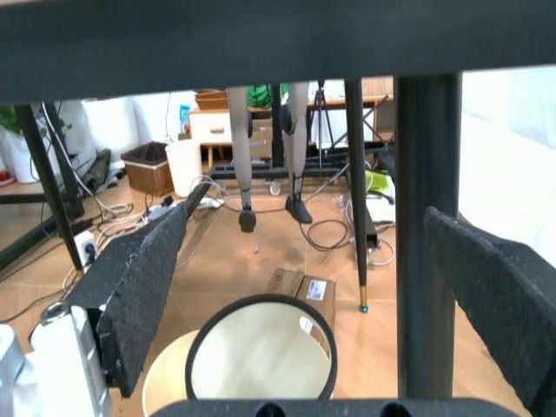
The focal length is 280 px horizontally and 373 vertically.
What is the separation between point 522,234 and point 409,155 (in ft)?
3.780

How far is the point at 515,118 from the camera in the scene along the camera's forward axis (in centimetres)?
103.8

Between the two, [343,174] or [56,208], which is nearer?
[56,208]

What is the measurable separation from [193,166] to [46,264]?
91.5 cm

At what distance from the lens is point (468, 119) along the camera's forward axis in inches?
52.20

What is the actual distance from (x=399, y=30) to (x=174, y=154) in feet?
6.341

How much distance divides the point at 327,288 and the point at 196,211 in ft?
3.862

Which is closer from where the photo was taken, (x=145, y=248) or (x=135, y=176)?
(x=145, y=248)

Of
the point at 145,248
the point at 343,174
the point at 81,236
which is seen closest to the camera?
the point at 145,248

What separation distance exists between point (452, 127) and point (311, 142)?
2082 mm

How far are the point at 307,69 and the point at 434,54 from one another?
6.0 cm

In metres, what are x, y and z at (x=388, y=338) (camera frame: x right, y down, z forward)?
(0.400, 0.337, 0.978)

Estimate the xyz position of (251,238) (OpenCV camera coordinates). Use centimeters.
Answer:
(-12.5, 11.7, 153.8)

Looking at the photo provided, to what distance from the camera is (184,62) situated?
14.9 cm

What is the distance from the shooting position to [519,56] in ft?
0.417

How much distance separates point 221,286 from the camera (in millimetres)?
1262

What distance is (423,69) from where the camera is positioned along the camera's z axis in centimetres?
13.5

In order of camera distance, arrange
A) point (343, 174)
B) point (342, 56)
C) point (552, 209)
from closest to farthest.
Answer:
point (342, 56) < point (552, 209) < point (343, 174)

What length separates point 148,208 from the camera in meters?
1.864

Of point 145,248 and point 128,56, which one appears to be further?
point 128,56

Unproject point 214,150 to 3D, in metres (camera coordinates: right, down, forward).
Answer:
(-0.515, -0.379, 2.407)

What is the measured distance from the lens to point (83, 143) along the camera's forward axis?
2.350 metres

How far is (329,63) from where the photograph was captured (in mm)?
139
